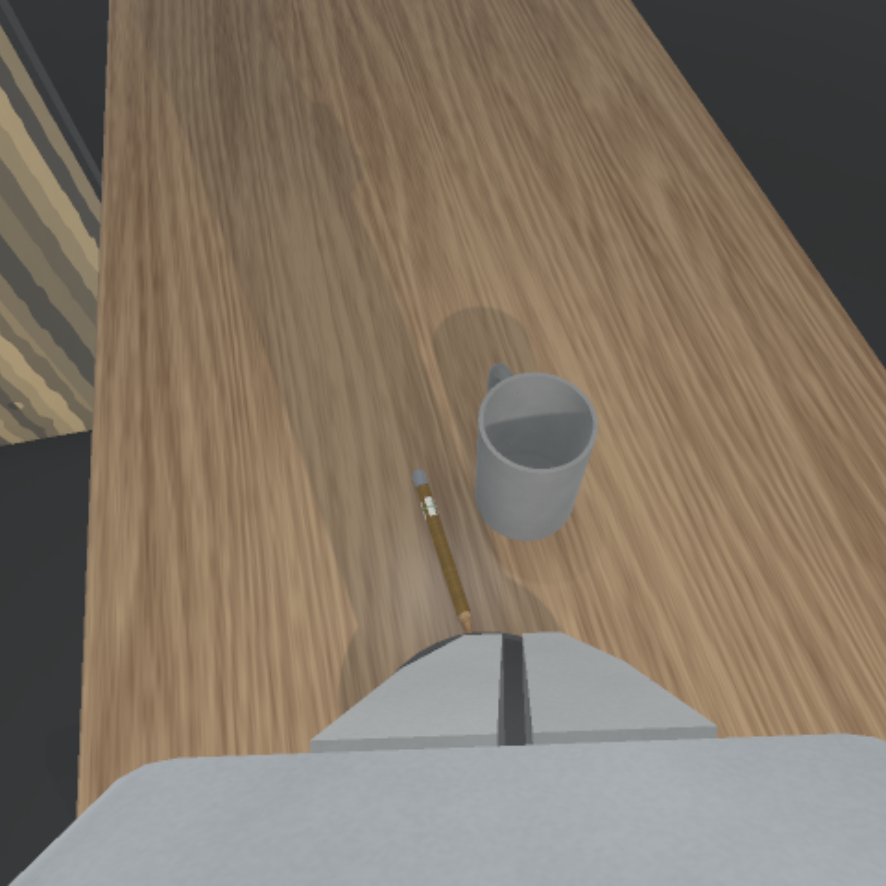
**Question:** Quick one: lateral offset from the jaws to the pen?
**Answer:** 4.6 centimetres left, more or less.

**Question:** To grab pixel (187, 569), do I steer left or right?
**Answer:** That's left.

**Question:** how do i move the hand so it points straight at the mug, left/right and up/down
**Answer:** Move the gripper 1.9 centimetres right and 2.4 centimetres up.

**Question:** Looking at the gripper, is pixel (451, 543) off to its left or its right?
**Answer:** Should be left.

**Question:** the depth at the pen?
**Answer:** That's 47.1 centimetres.

**Question:** Along the approach axis only, how far from the fingertips to pixel (514, 388)?
**Answer:** Around 31.7 centimetres forward.

**Question:** How far must I translate sideways so my jaws align with pixel (514, 388)?
**Answer:** About 0.4 centimetres right, I think.

